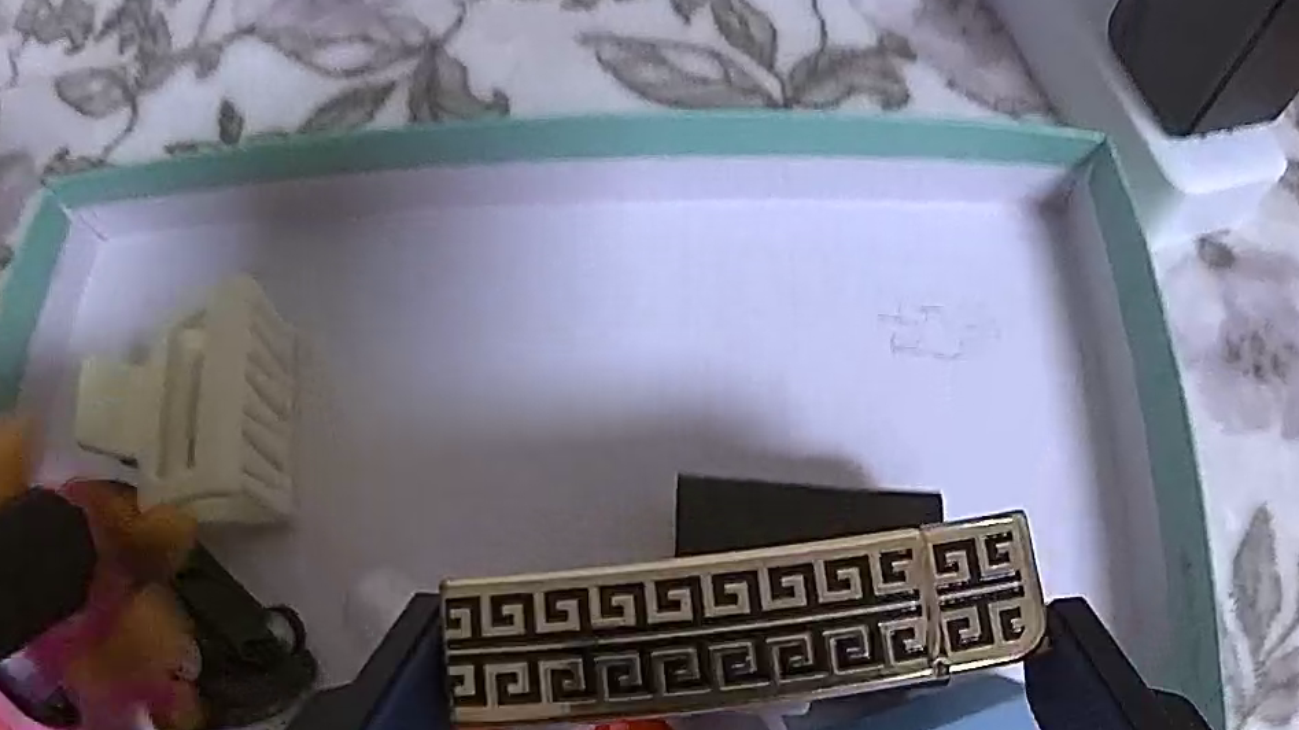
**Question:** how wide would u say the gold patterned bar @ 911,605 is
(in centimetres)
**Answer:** That'd be about 1.9 cm.

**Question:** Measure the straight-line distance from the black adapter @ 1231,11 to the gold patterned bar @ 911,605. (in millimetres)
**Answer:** They're about 150 mm apart.

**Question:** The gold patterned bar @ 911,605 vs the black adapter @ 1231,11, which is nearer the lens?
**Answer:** The gold patterned bar is nearer.

